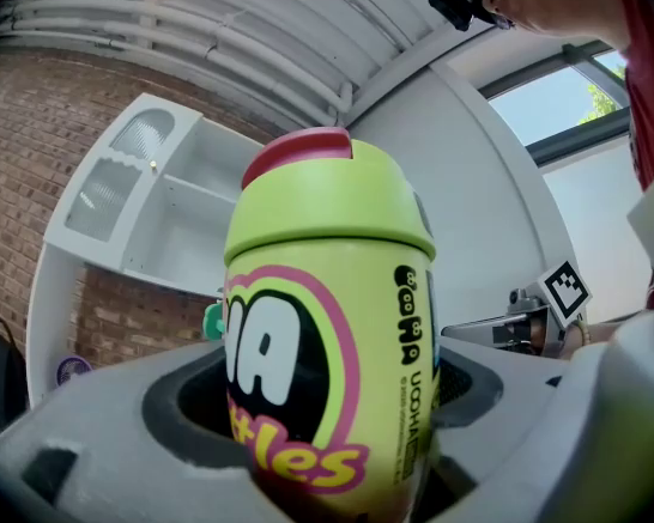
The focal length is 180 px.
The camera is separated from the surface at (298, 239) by 76mm.
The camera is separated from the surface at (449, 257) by 598mm.
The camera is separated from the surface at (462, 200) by 588mm.
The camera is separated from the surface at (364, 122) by 1213mm.
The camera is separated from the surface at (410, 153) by 828mm.
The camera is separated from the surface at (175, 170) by 530mm.
